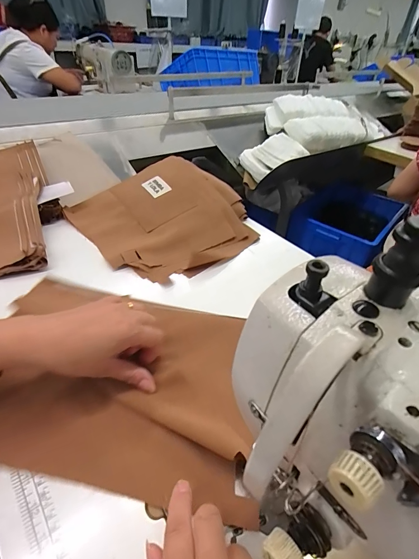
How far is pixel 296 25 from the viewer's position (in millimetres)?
2103

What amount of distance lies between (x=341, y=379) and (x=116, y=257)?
17.63 inches

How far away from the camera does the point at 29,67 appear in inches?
61.93

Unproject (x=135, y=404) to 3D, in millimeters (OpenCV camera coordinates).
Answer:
(-78, 132, 328)

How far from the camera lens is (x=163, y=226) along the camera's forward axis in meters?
0.571

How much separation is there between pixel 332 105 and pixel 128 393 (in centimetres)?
130.7

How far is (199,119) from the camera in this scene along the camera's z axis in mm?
1156

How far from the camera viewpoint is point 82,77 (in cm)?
194.4

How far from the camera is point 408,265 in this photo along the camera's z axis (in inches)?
5.10

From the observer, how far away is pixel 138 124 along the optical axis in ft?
3.333

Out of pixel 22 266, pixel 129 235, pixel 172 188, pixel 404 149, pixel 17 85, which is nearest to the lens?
pixel 22 266

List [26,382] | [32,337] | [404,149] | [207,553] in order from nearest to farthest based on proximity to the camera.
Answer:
[207,553] → [32,337] → [26,382] → [404,149]

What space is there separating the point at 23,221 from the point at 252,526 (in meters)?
0.552

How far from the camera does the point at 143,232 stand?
0.567 m

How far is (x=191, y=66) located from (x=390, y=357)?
1.803 m

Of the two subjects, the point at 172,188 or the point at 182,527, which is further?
the point at 172,188

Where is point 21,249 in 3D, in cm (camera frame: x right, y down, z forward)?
(-29.4, -4.7, 48.8)

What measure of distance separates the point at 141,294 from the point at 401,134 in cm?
137.2

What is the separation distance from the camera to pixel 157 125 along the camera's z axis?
1.049m

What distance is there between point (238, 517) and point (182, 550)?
0.074m

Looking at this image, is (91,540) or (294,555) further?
(91,540)

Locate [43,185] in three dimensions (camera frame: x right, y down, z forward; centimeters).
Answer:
(-38.1, -21.5, 71.6)
